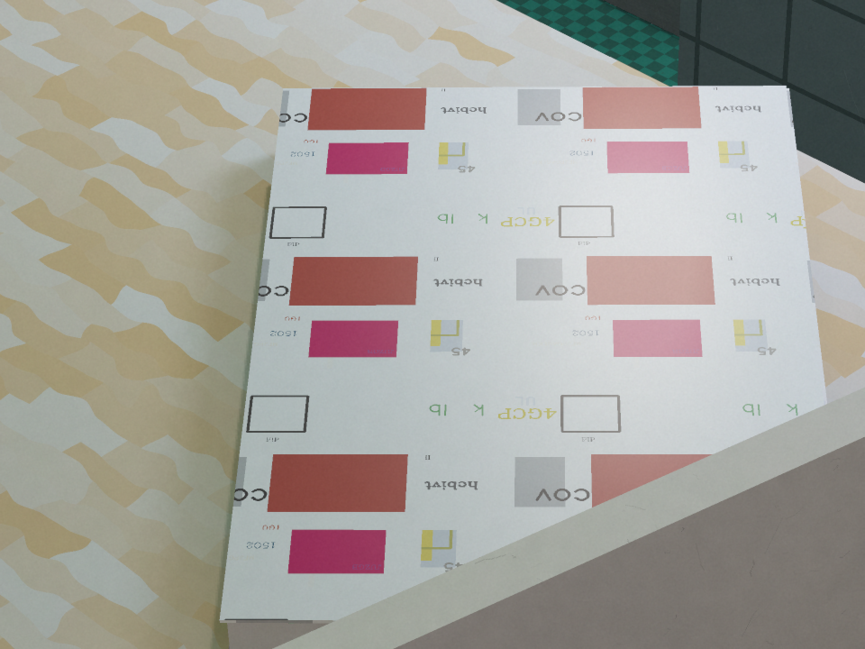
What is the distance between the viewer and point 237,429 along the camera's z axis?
30.92 inches

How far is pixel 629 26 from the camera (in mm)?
2145

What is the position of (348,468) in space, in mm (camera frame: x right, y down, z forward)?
(-22, 38, 740)

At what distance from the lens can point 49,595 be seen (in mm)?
737

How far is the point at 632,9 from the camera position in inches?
84.59

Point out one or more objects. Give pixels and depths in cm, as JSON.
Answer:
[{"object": "book", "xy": [504, 324], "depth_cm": 78.4}]

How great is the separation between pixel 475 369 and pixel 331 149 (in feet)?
0.367

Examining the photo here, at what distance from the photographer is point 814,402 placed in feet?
2.480

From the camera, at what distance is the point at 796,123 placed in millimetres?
1359

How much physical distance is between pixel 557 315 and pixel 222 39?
8.05 inches

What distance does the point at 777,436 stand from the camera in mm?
599

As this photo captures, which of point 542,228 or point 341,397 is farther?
point 542,228

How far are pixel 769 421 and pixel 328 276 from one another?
137 mm

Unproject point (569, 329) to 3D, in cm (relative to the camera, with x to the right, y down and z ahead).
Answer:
(3.8, 0.1, 78.2)

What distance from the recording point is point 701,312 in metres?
0.786

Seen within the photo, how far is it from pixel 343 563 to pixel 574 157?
0.184 meters

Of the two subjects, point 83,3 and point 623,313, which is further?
point 83,3

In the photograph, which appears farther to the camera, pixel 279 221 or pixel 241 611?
pixel 279 221
